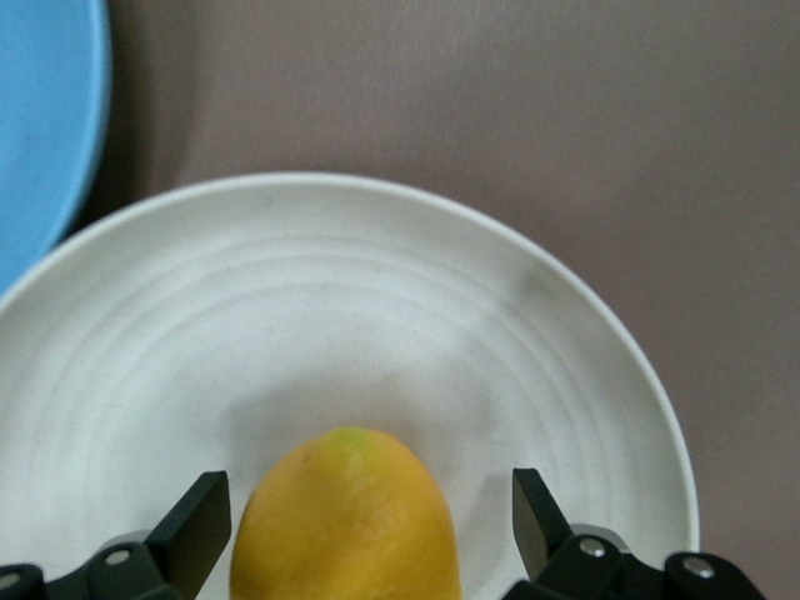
Which vertical direction in image space increases the gripper's clearance from the pink-beige plate at (375, 311)?
[a] up [b] down
=> [b] down
Is the lemon at (345, 518) within 85 mm of the gripper's fingertips in a straight line?
[a] Yes [b] No
=> [a] Yes
